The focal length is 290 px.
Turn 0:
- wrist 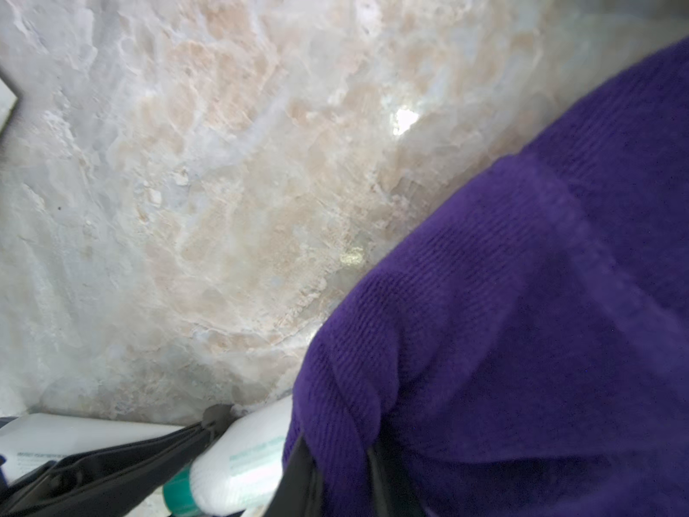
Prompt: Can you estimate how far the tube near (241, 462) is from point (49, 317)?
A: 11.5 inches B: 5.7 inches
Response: B

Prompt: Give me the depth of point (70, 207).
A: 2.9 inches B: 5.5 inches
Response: B

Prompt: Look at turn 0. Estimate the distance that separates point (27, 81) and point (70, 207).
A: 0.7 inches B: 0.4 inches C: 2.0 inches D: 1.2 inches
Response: C

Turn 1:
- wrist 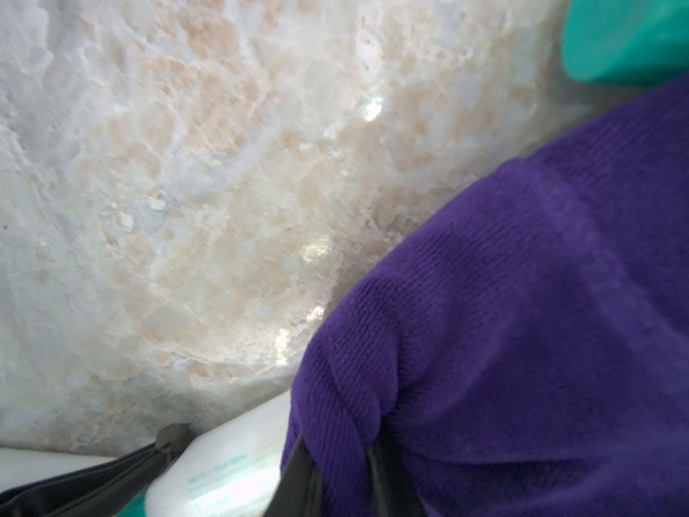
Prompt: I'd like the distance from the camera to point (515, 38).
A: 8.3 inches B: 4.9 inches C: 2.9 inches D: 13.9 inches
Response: C

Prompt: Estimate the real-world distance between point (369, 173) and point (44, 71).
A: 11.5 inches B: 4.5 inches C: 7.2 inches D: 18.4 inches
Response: B

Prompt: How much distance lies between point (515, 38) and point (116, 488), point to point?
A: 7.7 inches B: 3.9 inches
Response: A

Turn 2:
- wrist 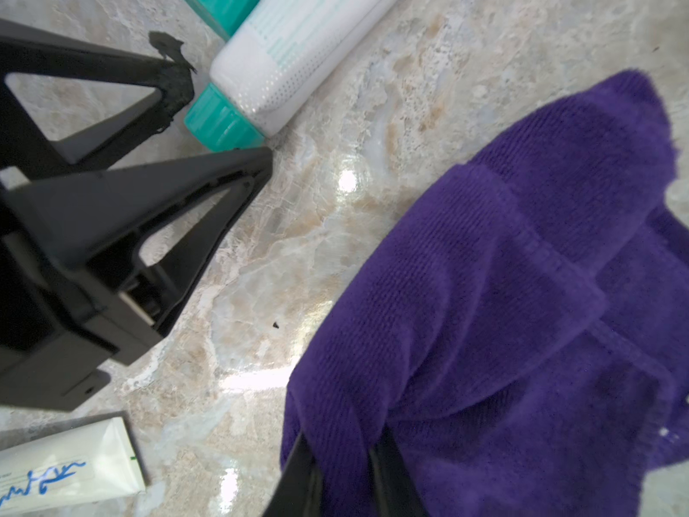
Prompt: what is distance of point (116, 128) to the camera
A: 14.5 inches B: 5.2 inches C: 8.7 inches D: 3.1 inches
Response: B

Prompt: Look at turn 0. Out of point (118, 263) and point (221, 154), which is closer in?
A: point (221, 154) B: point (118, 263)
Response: A

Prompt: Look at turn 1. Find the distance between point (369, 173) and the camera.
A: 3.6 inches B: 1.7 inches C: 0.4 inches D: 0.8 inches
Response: A

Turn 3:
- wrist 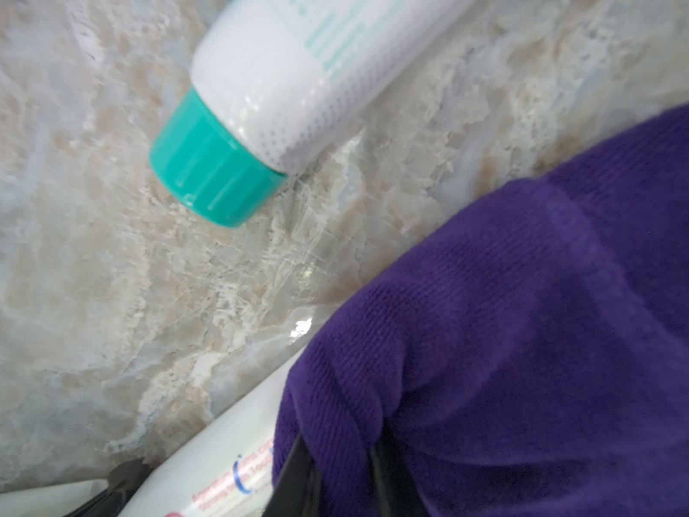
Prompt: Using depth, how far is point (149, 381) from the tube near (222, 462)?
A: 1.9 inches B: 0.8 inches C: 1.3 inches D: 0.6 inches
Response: A

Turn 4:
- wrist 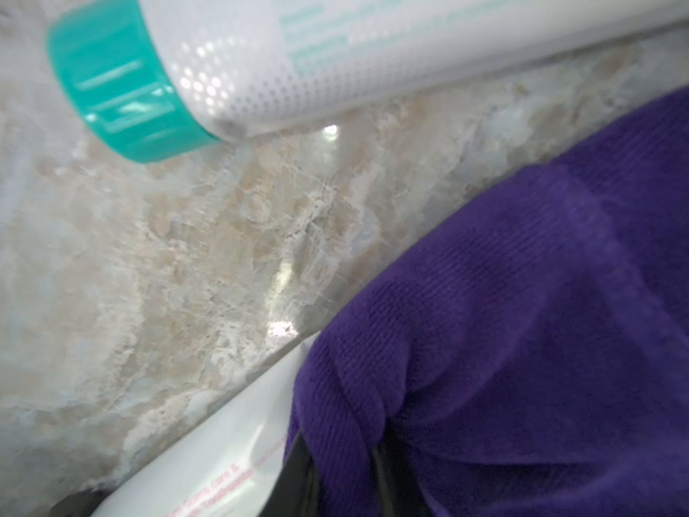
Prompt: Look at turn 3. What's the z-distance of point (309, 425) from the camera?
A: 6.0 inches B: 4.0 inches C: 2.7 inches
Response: C

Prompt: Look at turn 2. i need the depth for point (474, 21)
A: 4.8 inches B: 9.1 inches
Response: A

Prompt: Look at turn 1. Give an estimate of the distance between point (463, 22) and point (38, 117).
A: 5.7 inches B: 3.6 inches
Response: A

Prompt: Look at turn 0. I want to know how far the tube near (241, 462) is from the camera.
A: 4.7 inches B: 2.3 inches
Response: A

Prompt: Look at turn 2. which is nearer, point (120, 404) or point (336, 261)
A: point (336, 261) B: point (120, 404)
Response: A

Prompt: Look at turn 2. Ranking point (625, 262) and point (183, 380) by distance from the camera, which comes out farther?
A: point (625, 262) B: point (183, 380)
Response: B

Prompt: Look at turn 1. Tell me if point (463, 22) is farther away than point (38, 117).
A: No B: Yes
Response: A

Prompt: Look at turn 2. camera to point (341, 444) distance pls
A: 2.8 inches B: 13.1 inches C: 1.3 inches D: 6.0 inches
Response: A

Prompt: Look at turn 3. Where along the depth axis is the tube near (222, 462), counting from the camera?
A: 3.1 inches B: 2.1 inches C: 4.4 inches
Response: C

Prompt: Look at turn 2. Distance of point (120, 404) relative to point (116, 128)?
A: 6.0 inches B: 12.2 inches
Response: A

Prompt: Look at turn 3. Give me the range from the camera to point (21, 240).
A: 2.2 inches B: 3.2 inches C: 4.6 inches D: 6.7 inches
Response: C

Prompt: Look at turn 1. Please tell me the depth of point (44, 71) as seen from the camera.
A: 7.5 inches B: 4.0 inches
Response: B

